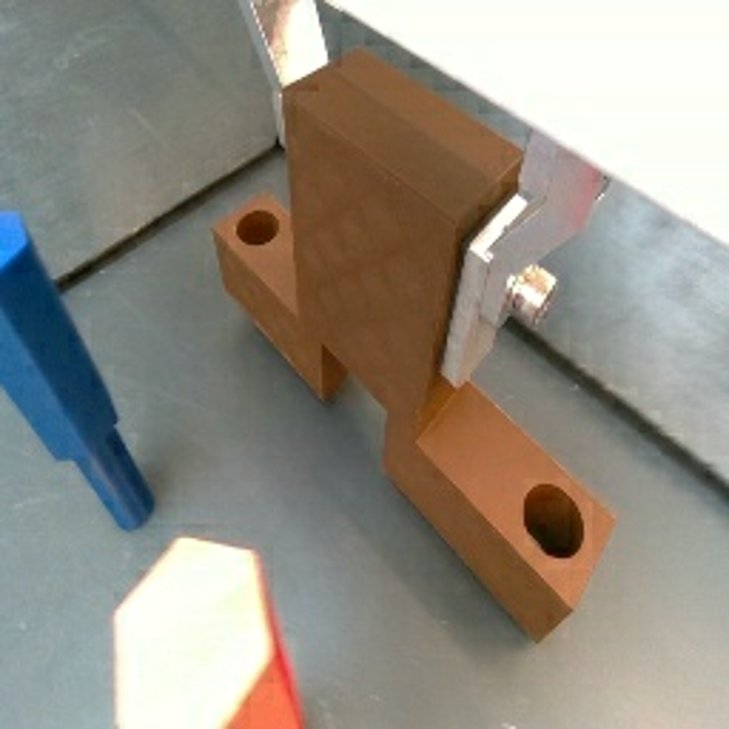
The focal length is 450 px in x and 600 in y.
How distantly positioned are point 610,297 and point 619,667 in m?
0.116

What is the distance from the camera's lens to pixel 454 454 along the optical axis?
0.165 metres

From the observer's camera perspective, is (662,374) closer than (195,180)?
Yes

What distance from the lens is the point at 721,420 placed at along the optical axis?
0.179 metres

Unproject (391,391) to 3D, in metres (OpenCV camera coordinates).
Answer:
(0.013, 0.007, 0.163)

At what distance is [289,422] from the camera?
0.663ft

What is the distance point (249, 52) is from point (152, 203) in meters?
0.102

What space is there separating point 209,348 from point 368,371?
0.314 feet

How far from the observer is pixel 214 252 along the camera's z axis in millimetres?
260

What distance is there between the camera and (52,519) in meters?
0.177

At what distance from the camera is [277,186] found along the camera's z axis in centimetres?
29.3

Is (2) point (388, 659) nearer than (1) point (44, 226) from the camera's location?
Yes

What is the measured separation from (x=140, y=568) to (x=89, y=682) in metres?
0.031

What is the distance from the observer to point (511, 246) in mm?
107

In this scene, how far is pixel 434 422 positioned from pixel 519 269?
0.072m

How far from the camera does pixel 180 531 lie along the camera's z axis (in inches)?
6.92

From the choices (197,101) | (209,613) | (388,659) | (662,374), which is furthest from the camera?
(197,101)

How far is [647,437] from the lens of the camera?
0.653 feet

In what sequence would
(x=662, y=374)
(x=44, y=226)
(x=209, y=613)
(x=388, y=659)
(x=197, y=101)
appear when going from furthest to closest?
(x=197, y=101) > (x=44, y=226) > (x=662, y=374) > (x=388, y=659) > (x=209, y=613)

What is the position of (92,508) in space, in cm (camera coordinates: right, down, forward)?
(-10.7, 4.3, 18.0)

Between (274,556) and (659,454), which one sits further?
(659,454)

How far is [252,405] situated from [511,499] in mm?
116

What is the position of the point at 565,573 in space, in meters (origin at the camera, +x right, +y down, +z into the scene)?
(0.068, 0.050, 0.144)
